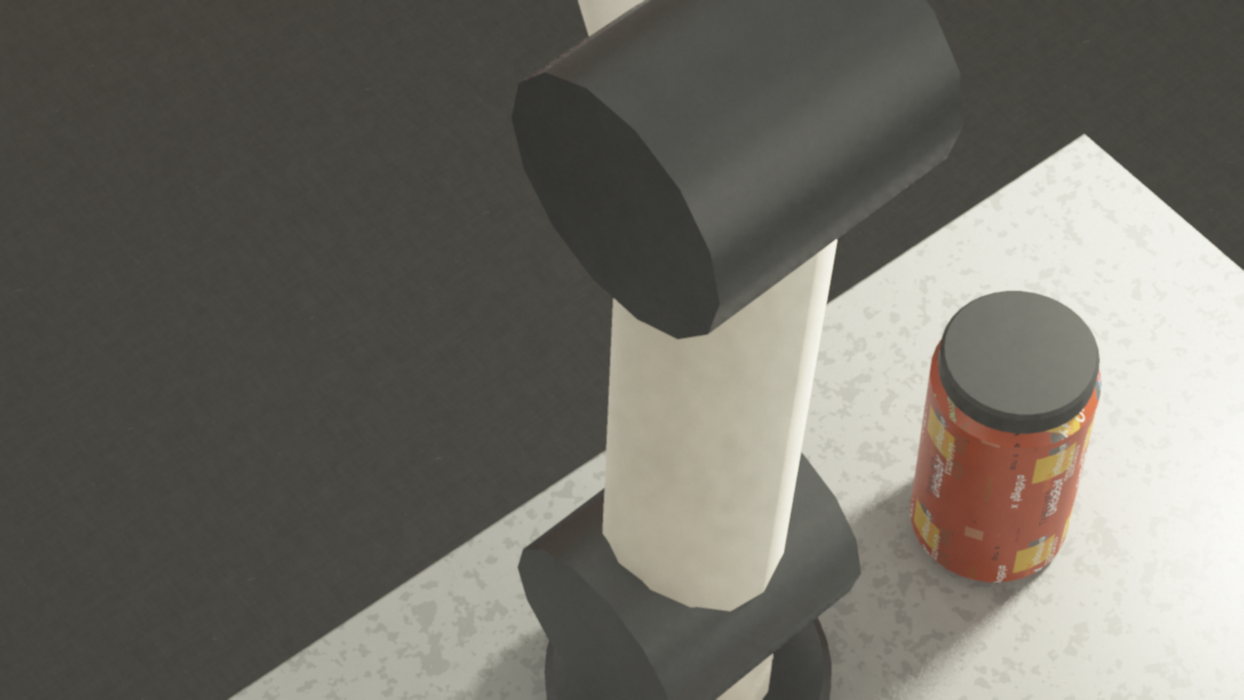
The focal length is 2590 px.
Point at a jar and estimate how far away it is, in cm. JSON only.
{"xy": [1004, 435], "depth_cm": 118.9}
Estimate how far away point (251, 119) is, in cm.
258.4
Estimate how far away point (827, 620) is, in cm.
128.5
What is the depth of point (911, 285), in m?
1.404
